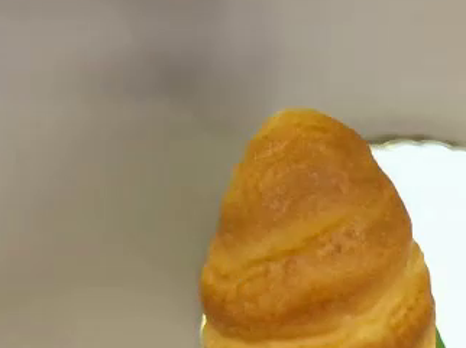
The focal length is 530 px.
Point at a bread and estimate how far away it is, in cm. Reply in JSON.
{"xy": [319, 335], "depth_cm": 10.1}
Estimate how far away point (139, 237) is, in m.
0.269
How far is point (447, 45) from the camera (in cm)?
26.3
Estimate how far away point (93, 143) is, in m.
0.246
